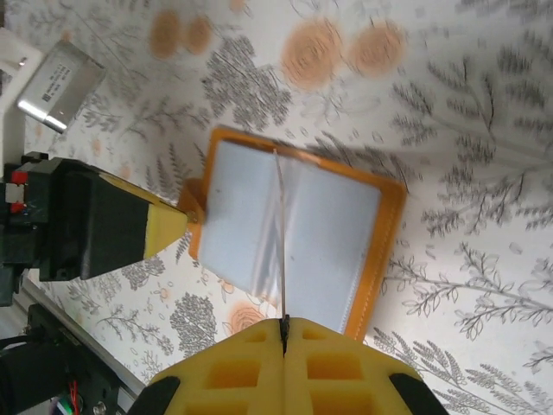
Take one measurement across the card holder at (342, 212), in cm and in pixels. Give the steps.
Physical size ≈ 9.9 cm
Edge pixels: (262, 296), (309, 153)
Apparent size = √((309 − 262)² + (296 − 153)²) = 151 px
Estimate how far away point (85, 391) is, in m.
0.368
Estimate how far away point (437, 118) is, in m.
0.172
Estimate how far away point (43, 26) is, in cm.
40.4
